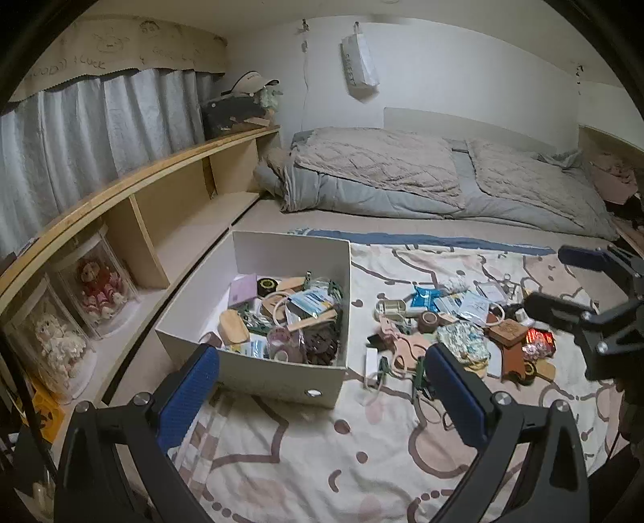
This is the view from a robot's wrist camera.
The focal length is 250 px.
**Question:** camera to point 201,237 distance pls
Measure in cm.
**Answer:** about 73 cm

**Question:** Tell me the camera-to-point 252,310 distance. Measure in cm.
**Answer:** about 48 cm

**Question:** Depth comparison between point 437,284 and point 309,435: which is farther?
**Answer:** point 437,284

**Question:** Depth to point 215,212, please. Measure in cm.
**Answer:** about 91 cm

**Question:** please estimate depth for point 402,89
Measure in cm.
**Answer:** about 94 cm

